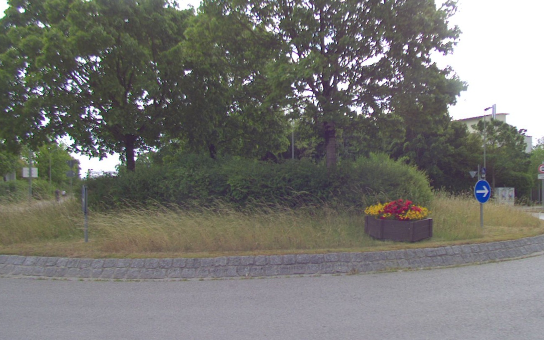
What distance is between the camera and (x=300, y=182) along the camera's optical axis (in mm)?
10833

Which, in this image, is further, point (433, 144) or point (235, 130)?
point (433, 144)

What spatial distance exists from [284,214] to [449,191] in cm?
646

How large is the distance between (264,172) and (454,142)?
33.4m

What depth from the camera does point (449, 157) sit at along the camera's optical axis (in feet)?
117

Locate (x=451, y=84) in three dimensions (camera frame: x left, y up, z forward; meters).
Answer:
(-4.53, 2.10, 10.29)

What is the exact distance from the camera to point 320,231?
7541 mm

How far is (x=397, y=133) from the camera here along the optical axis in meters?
13.3

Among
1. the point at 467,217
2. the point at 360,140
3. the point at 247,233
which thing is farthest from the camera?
the point at 360,140

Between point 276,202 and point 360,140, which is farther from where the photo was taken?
point 360,140

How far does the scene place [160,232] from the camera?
24.8 feet

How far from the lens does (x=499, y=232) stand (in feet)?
26.2

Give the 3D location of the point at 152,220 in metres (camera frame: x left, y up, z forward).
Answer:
(2.35, -0.97, 8.36)

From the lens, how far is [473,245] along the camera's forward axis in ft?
24.1

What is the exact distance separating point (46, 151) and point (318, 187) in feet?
227

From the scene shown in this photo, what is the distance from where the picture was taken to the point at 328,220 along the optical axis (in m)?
9.27

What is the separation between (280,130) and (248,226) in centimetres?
1505

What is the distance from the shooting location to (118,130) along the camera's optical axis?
58.6ft

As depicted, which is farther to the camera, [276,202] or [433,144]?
[433,144]

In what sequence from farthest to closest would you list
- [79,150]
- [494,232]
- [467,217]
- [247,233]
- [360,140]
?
[79,150] > [360,140] > [467,217] > [494,232] > [247,233]

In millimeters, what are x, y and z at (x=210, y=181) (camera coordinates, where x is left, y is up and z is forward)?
(1606, -289, 11092)

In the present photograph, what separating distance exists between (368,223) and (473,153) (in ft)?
102

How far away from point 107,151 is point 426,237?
1470 cm
